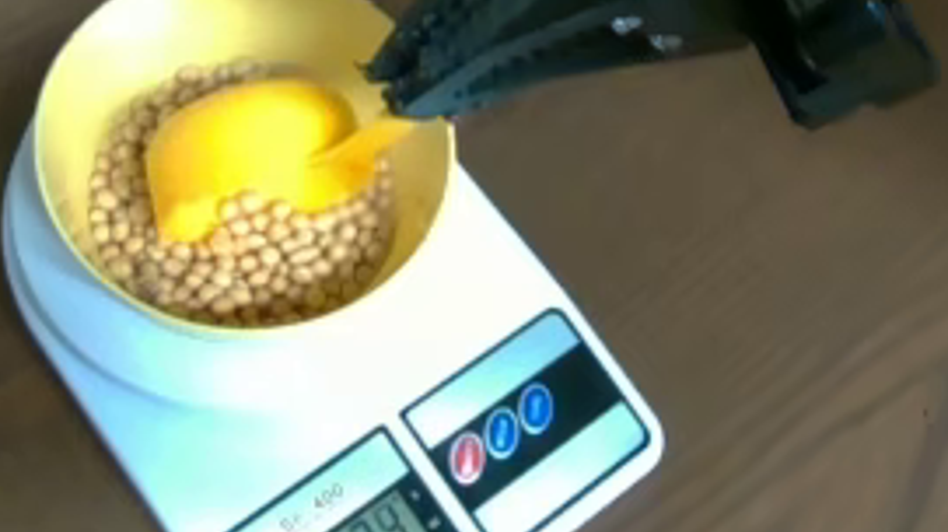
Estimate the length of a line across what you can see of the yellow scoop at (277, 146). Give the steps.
Physical size ~ 3.3 cm
Edge pixels: (261, 83), (292, 206)
Size in pixels = sqrt((292 - 261)**2 + (206 - 83)**2) = 127 px
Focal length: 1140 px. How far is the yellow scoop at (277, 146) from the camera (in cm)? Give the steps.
Distance = focal length * physical size / size in pixels = 1140 * 3.3 / 127 = 29.6 cm
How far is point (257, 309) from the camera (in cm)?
34.0
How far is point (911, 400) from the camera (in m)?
0.41
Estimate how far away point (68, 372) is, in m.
0.35
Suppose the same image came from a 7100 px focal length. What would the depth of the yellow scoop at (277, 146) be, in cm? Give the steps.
Distance = focal length * physical size / size in pixels = 7100 * 3.3 / 127 = 184.5 cm
